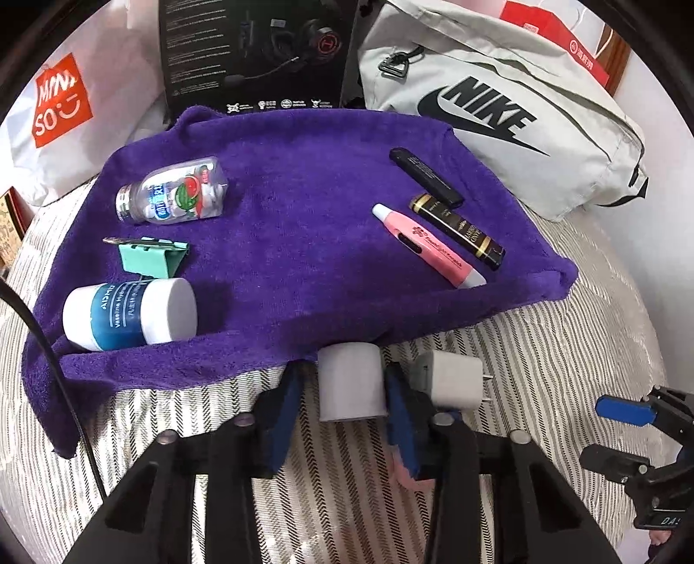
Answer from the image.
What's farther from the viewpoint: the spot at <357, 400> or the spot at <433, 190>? the spot at <433, 190>
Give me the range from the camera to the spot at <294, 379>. roughly 10.6 cm
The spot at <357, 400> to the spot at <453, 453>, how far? roughly 4.6 cm
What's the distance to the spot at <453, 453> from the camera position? roughly 6.1 cm
